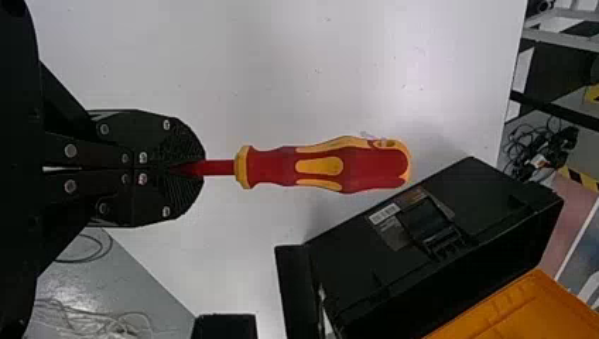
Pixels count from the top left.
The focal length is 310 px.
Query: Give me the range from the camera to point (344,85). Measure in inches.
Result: approximately 14.3 inches
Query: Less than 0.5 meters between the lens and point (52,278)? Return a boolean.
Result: false
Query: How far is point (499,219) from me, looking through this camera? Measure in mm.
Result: approximately 402 millimeters
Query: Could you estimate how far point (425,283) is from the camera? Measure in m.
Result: approximately 0.546 meters
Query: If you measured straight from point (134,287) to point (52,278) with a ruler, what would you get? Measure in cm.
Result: approximately 30.8 centimeters
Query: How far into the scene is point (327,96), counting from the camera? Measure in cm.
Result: approximately 36.1 centimeters
